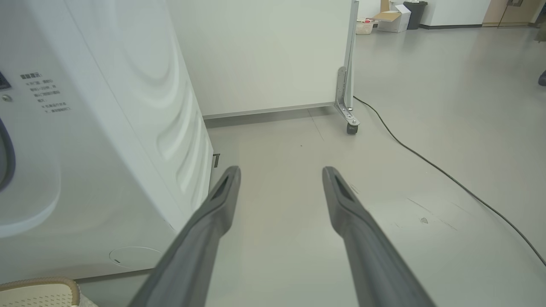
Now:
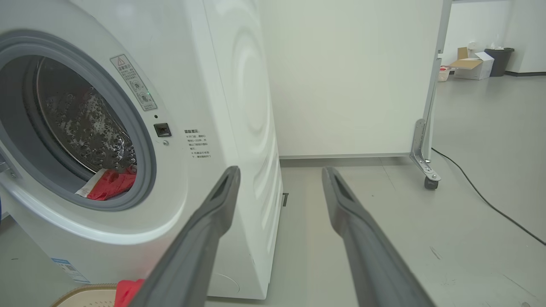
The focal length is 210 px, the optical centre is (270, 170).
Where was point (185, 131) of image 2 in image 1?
[22, 77]
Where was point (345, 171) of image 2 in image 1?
[278, 125]
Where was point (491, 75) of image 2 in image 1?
[408, 28]
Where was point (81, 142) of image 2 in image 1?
out of view
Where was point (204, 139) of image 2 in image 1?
[53, 85]
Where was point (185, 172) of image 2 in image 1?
[44, 135]
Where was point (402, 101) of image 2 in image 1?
[324, 48]
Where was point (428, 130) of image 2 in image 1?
[350, 78]
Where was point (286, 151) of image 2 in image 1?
[211, 109]
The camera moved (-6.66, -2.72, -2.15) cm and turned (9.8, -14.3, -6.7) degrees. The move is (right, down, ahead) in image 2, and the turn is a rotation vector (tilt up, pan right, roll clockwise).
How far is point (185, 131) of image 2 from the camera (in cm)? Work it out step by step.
In image 1: (22, 77)
Lens distortion: too large to triangulate
Depth ≈ 29.9 cm
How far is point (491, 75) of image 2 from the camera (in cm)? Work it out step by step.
In image 1: (408, 28)
Lens distortion: too large to triangulate
Depth ≈ 281.3 cm
